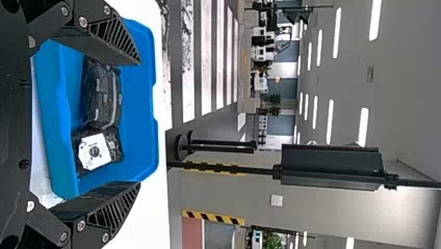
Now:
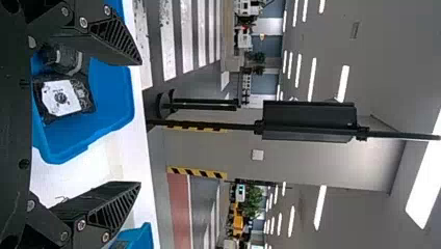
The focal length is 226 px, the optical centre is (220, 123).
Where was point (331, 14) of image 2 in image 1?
[345, 58]
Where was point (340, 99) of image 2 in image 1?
[361, 142]
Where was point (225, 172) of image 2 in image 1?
[242, 218]
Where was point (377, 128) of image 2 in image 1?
[406, 175]
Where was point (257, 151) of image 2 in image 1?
[276, 197]
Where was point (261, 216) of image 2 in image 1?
out of view
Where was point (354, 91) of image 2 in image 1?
[376, 135]
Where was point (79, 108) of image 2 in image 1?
[109, 159]
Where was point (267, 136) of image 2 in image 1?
[287, 181]
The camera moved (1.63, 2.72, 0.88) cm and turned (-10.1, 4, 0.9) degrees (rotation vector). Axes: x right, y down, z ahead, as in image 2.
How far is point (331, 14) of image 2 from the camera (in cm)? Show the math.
In image 1: (345, 58)
Lens distortion: small
With the camera's turn undone = (345, 58) rotated by (10.1, -4, -0.9) degrees = (332, 13)
Disparity in x = 332 - 331 = 1 px, too small to triangulate
Depth by eye ≈ 514.2 cm
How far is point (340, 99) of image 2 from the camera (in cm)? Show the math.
In image 1: (361, 142)
Lens distortion: small
With the camera's turn undone = (361, 142) rotated by (10.1, -4, -0.9) degrees = (340, 100)
Disparity in y = 100 - 99 = 1 px, too small to triangulate
Depth by eye ≈ 417.0 cm
